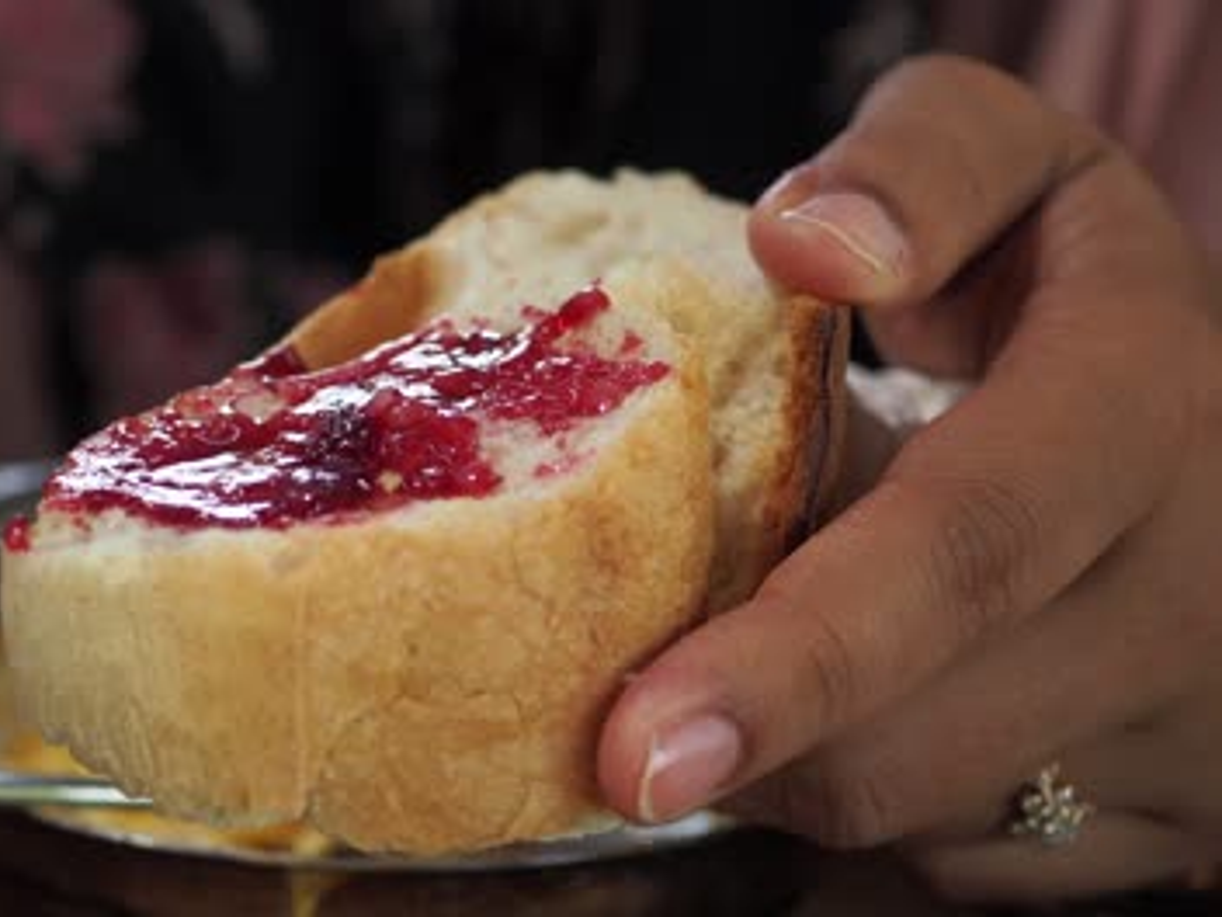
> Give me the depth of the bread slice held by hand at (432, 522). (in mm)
278
